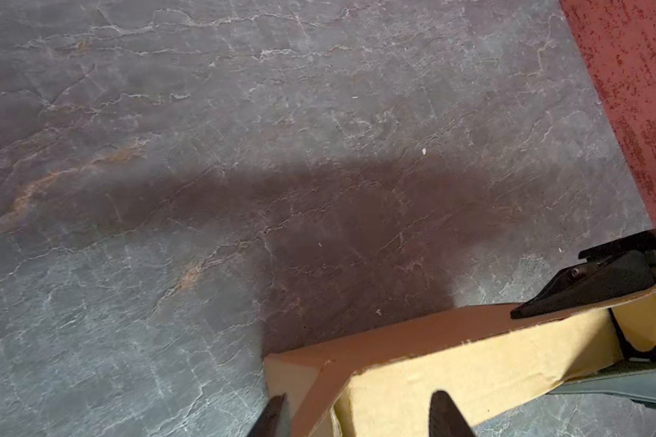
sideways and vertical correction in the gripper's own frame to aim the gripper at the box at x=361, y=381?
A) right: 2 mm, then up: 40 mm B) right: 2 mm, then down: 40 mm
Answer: B)
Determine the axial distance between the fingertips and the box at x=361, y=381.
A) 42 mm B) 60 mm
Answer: A)
